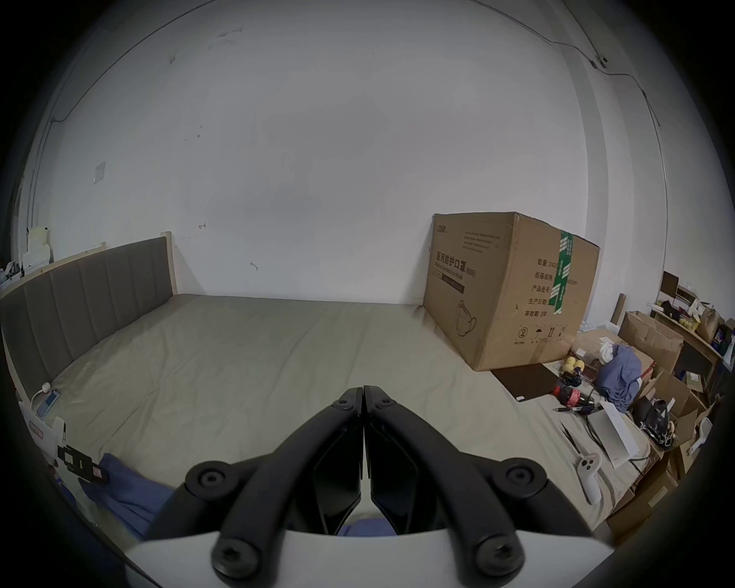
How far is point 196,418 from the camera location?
0.330 metres

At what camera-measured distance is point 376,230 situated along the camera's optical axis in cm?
104.6

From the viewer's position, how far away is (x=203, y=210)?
90.6 cm

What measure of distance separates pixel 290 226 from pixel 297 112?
60.7 centimetres

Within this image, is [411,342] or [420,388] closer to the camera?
[420,388]

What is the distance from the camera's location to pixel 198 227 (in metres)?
0.931

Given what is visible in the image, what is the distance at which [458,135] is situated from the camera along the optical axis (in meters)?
0.901

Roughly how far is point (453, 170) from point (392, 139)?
353 millimetres

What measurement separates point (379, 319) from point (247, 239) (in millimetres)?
779

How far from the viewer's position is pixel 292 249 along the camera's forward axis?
40.73 inches

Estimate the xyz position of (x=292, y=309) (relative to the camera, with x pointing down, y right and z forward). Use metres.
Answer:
(0.068, -0.348, 0.965)

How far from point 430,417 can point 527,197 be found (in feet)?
4.490

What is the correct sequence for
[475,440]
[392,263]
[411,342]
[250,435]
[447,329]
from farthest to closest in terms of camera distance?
[392,263], [447,329], [411,342], [475,440], [250,435]

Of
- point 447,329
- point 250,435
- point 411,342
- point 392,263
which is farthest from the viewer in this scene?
point 392,263

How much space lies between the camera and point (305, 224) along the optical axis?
3.289 feet

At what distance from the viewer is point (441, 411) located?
0.457 m

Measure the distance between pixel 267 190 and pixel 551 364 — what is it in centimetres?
148.1

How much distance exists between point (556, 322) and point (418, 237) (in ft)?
2.474

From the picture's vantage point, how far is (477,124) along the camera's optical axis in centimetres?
87.6

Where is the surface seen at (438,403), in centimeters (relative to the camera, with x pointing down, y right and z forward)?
(27.3, 17.9, 48.6)

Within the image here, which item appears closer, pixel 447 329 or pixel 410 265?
pixel 447 329

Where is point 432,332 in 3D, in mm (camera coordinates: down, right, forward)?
(155, 269, 870)

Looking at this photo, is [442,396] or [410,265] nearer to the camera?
[442,396]
